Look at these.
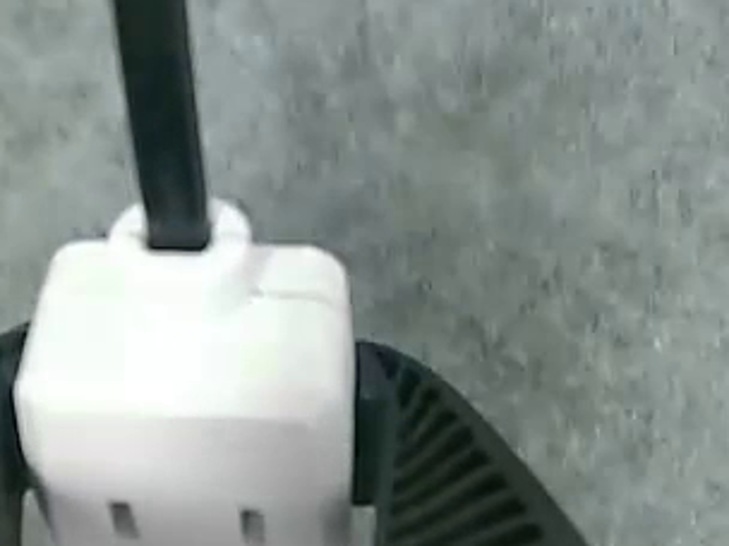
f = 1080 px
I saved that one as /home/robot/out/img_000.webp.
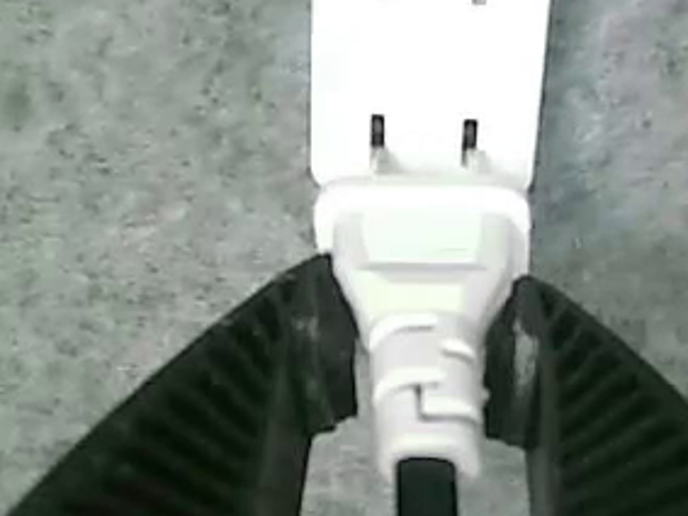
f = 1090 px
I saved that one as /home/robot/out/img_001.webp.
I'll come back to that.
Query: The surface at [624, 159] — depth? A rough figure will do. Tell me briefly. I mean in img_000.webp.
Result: I'd estimate 18 cm.
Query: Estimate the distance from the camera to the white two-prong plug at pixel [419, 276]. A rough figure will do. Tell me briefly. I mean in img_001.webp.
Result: About 13 cm from the camera.
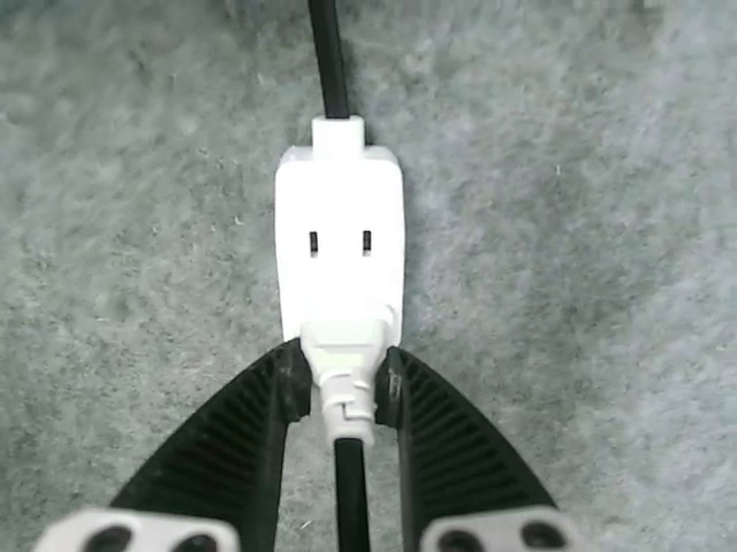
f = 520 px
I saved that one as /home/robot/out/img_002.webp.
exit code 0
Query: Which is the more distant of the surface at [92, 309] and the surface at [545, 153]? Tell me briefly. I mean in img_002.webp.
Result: Probably the surface at [92, 309].
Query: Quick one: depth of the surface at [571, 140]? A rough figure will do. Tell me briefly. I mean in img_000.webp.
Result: The depth is 18 cm.
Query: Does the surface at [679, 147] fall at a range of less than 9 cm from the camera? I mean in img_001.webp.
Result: nope
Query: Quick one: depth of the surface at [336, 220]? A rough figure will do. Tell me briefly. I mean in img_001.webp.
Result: The surface at [336, 220] sits about 13 cm away.
